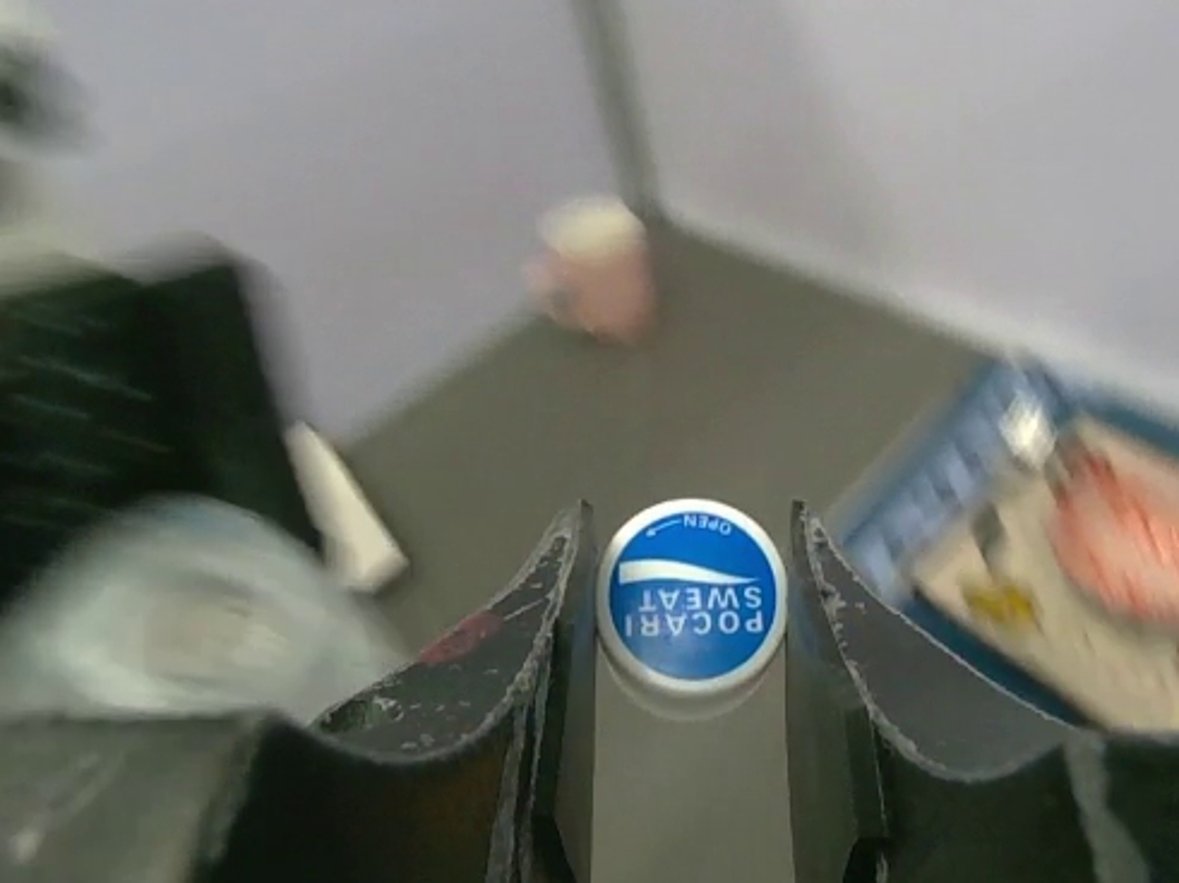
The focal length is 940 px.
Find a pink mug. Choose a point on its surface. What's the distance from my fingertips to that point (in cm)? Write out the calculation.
Where the fingertips would meet: pixel (703, 529), depth ≈ 14.9 cm
Pink mug: pixel (591, 279), depth ≈ 85.4 cm
Forward = object depth − fingertip depth = 85.4 − 14.9 = 70.5 cm
Right of the fingertips ≈ -11.9 cm
Down from the fingertips ≈ -13.1 cm
Distance = √(forward² + right² + down²) = √(70.5² + (-11.9)² + (-13.1)²) = 72.7 cm
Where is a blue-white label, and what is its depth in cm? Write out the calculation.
Position in the image: (692, 584)
Opposite edges: (692, 505), (692, 680)
Size in the image = 680 − 505 = 175 px
Actual size ≈ 2.4 cm
Distance from the camera = focal length × actual size / size in the image = 940 × 2.4 / 175 = 12.9 cm
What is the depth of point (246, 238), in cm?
79.6
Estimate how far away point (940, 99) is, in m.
0.765
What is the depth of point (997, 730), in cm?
6.9
